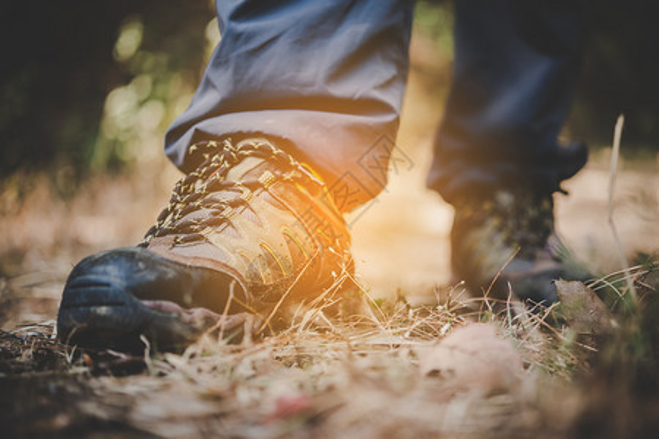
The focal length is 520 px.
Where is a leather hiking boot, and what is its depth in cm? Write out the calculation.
Location: (213, 253)
Opposite edges: (60, 332), (327, 195)
Size in pixels = sqrt((327 - 60)**2 + (332 - 195)**2) = 300 px
Real size ~ 22.6 cm
Distance from the camera = focal length * real size / size in pixels = 520 * 22.6 / 300 = 39.2 cm
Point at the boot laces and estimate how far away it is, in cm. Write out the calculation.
Location: (216, 188)
Opposite edges: (139, 245), (273, 145)
Size in pixels = sqrt((273 - 139)**2 + (245 - 145)**2) = 167 px
Real size ~ 13.5 cm
Distance from the camera = focal length * real size / size in pixels = 520 * 13.5 / 167 = 42.0 cm
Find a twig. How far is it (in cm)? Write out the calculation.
Location: (611, 204)
Opposite edges: (618, 116), (634, 303)
Size in pixels = sqrt((634 - 618)**2 + (303 - 116)**2) = 188 px
Real size ~ 13.2 cm
Distance from the camera = focal length * real size / size in pixels = 520 * 13.2 / 188 = 36.5 cm
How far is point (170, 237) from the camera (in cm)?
38.8
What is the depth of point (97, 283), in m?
0.327
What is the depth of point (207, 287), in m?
0.361
